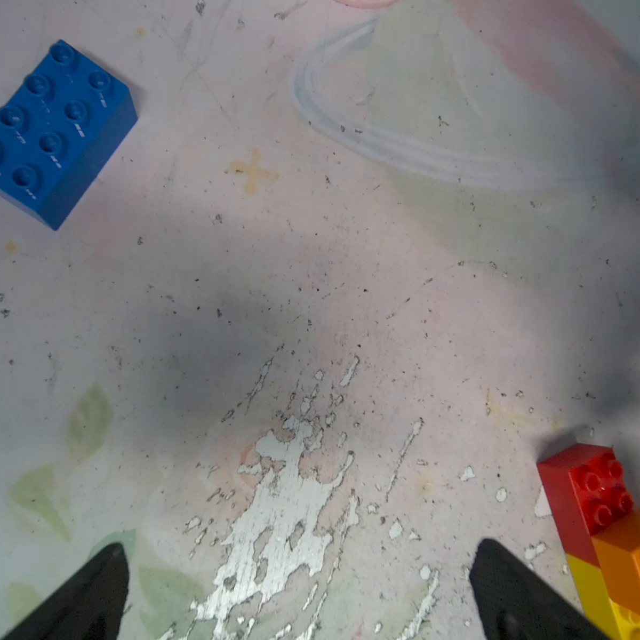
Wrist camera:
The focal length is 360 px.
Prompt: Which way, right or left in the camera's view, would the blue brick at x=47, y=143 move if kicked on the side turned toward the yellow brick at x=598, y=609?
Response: Left

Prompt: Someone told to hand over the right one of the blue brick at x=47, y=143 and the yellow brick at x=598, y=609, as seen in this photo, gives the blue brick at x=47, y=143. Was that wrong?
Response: Yes

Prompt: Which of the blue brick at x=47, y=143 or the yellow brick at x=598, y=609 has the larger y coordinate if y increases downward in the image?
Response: The yellow brick

